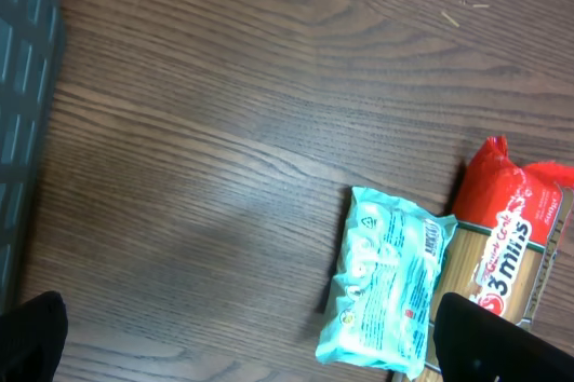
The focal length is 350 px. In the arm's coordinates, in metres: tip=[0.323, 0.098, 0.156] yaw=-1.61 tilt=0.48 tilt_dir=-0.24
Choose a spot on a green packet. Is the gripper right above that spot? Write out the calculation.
Green packet: at (397, 237)
Spot straight below the gripper: (220, 236)
Offset right in the image ≈ 0.125 m
Offset up in the image ≈ 0.002 m
Image right, in the arm's axes = (cos(yaw), sin(yaw)) = (cos(-1.61), sin(-1.61)) = (-0.039, -0.999)
Image up, in the arm's axes = (-sin(yaw), cos(yaw)) = (0.999, -0.039)
Move = offset right · image right + offset up · image up = 0.125 · (-0.039, -0.999) + 0.002 · (0.999, -0.039) = (-0.003, -0.125) m
New position = tip + move = (0.323, 0.098) + (-0.003, -0.125) = (0.320, -0.027) m
Distance to move = √((-0.003)² + (-0.125)²) = 0.125 m
Lined up (within 0.02 m)? 0.125 ≥ 0.02, so no
